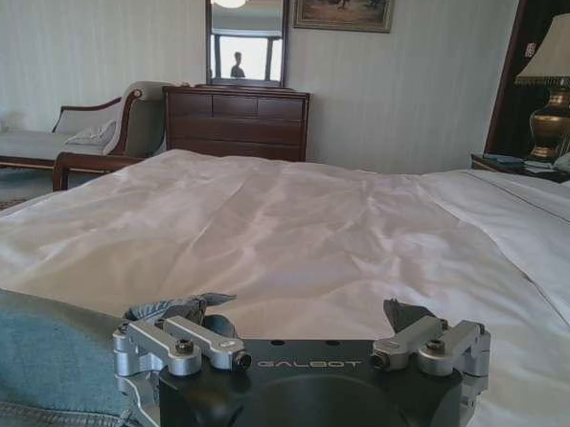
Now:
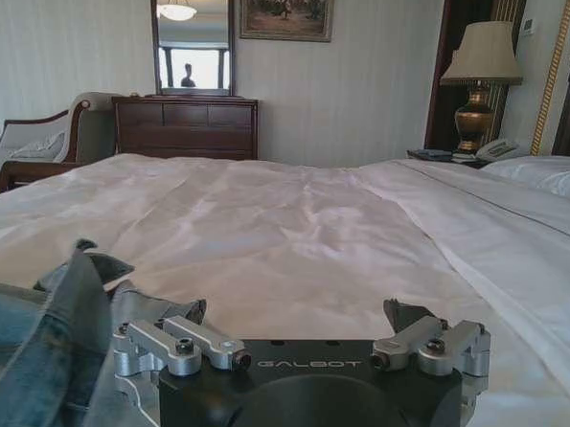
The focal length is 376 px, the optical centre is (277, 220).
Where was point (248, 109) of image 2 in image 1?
[299, 103]
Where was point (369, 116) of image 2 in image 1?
[426, 113]
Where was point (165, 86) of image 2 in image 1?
[214, 76]
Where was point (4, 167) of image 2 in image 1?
[59, 158]
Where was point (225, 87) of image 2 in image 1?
[275, 78]
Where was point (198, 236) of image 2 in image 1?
[263, 267]
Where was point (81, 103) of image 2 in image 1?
[134, 93]
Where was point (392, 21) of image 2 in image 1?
[459, 10]
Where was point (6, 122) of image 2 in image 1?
[62, 108]
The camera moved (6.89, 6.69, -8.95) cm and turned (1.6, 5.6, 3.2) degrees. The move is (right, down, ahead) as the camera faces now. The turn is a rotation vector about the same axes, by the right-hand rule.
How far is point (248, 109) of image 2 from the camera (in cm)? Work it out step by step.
Same point in image 1: (299, 103)
Lens distortion: small
Without the rotation = (299, 103) rotated by (-1.6, -5.6, -3.2) degrees = (256, 114)
Parallax in x = 256 - 248 = 8 px, too small to triangulate
Estimated depth ~ 301.3 cm
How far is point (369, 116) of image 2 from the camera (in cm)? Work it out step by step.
Same point in image 1: (426, 113)
Lens distortion: small
Without the rotation = (426, 113) rotated by (-1.6, -5.6, -3.2) degrees = (378, 121)
Parallax in x = 378 - 369 = 9 px, too small to triangulate
Estimated depth ~ 350.3 cm
